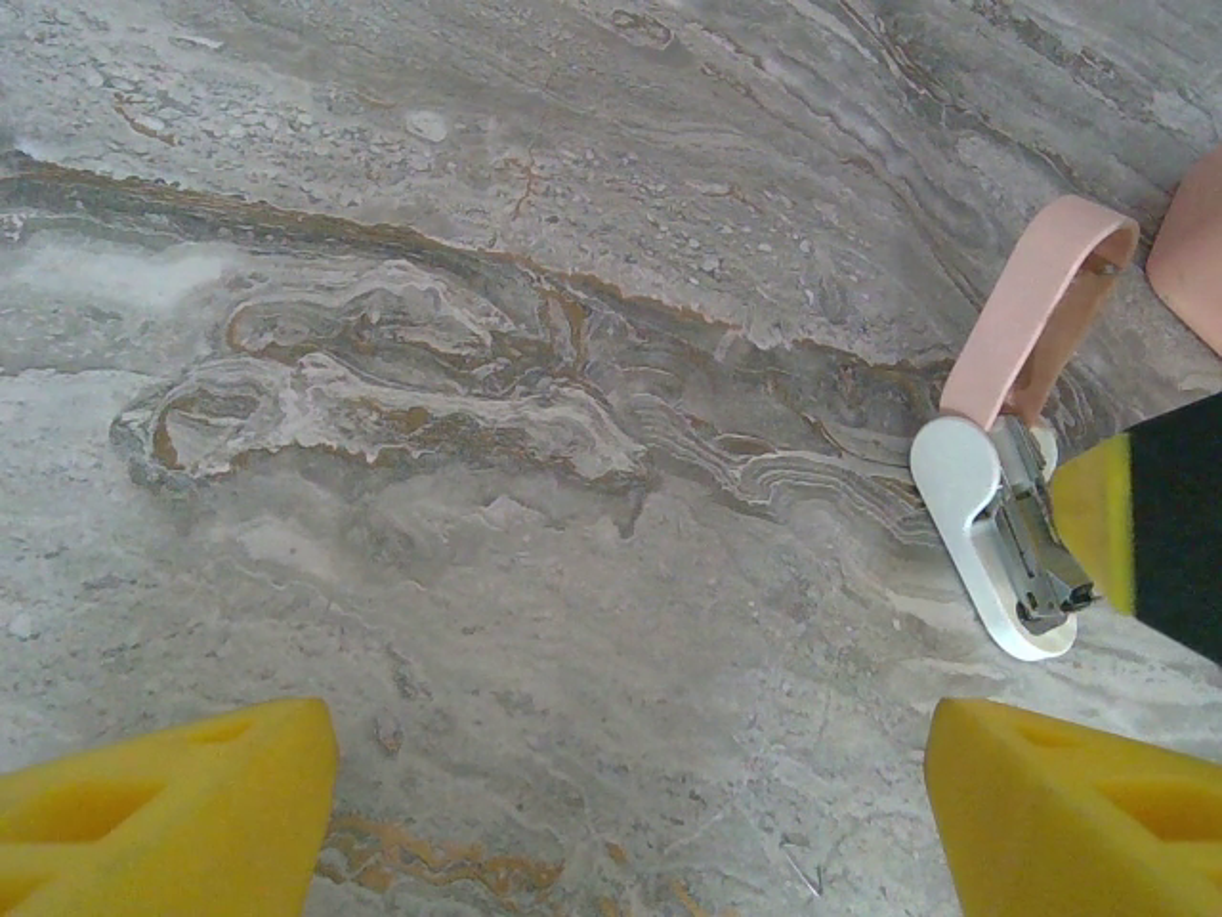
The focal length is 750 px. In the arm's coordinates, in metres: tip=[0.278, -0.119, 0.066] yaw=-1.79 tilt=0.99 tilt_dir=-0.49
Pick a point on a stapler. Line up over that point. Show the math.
Stapler: pixel (982, 459)
Going straight down, the gripper lands at: (520, 778)
Offset right in the picture ≈ 0.105 m
Offset up in the picture ≈ 0.075 m
Picture right, in the arm's axes = (cos(yaw), sin(yaw)) = (cos(-1.79), sin(-1.79)) = (-0.217, -0.976)
Picture up, in the arm's axes = (-sin(yaw), cos(yaw)) = (0.976, -0.217)
Move = offset right × picture right + offset up × picture up = 0.105 × (-0.217, -0.976) + 0.075 × (0.976, -0.217) = (0.050, -0.119) m
Goal = tip + move = (0.278, -0.119) + (0.050, -0.119) = (0.328, -0.238) m
Length of the move = √(0.050² + (-0.119)²) = 0.129 m
Lined up before the move (within 0.02 m)? 0.129 ≥ 0.02, so no
